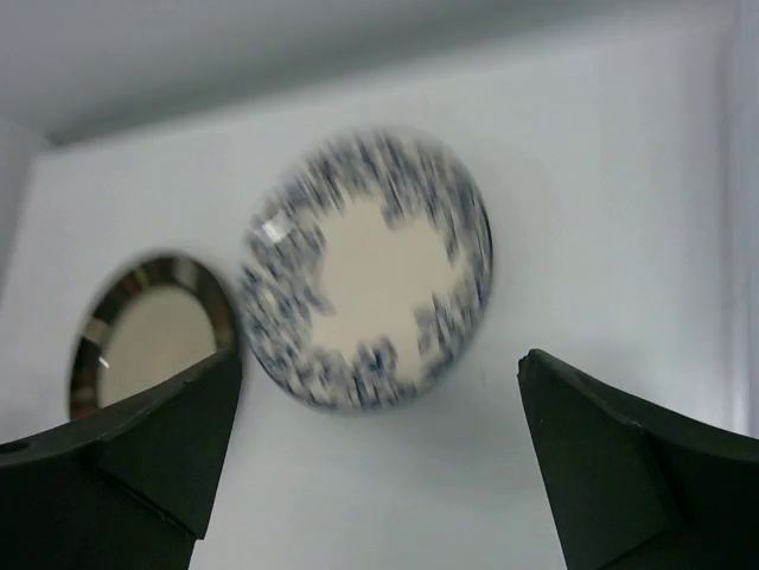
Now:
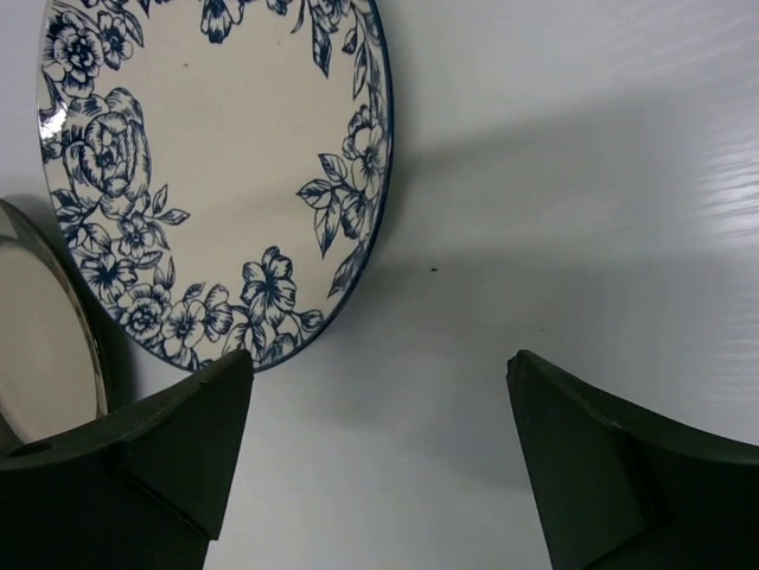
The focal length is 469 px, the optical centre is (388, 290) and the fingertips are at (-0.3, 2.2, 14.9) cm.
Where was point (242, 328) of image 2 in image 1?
[349, 382]
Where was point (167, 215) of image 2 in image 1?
[316, 301]
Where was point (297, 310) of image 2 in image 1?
[395, 380]
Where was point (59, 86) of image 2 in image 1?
[273, 209]
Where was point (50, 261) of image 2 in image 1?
[215, 309]
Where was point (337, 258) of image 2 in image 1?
[430, 356]
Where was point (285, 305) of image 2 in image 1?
[385, 374]
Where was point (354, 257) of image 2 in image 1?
[443, 359]
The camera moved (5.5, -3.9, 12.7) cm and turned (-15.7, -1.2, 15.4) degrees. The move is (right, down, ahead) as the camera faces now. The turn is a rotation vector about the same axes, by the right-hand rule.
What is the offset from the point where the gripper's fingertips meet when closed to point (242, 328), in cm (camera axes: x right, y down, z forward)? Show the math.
Same point in image 1: (349, 382)
Lens distortion: small
Without the rotation = (349, 382) rotated by (15.7, 1.2, -15.4) degrees = (368, 259)
Parallax in x = 368 - 242 = 126 px
Pixels from centre = 368 - 388 = -20 px
Depth = (focal length * move right - pixels from centre * move ahead) / parallax = (469 * 5.5 - (-20) * 12.7) / 126 = (2579.5 - (-254)) / 126 = 2833.5 / 126 = 22.5 cm
Right of the camera = (x - centre x) * depth / focal length = (242 - 388) * 22.5 / 469 = -7.0 cm
Down from the camera = (y - centre y) * depth / focal length = (328 - 290) * 22.5 / 469 = 1.8 cm
Offset = (right, down, depth) - fingertips = (-7.0, 1.8, 22.5) - (-0.3, 2.2, 14.9) = (-6.7, -0.4, 7.6) cm
Is that point where the fingertips would close? no
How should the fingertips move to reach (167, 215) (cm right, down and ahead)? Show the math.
Same point in image 1: (316, 301)
Lens distortion: small
Without the rotation = (316, 301) rotated by (15.7, 1.2, -15.4) degrees = (312, 190)
Parallax in x = 312 - 167 = 145 px
Pixels from centre = 312 - 388 = -76 px
Depth = (focal length * move right - pixels from centre * move ahead) / parallax = (469 * 5.5 - (-76) * 12.7) / 145 = (2579.5 - (-965.2)) / 145 = 3544.7 / 145 = 24.4 cm
Right of the camera = (x - centre x) * depth / focal length = (167 - 388) * 24.4 / 469 = -11.5 cm
Down from the camera = (y - centre y) * depth / focal length = (215 - 290) * 24.4 / 469 = -3.9 cm
Offset = (right, down, depth) - fingertips = (-11.5, -3.9, 24.4) - (-0.3, 2.2, 14.9) = (-11.2, -6.1, 9.5) cm
Is that point where the fingertips would close? no
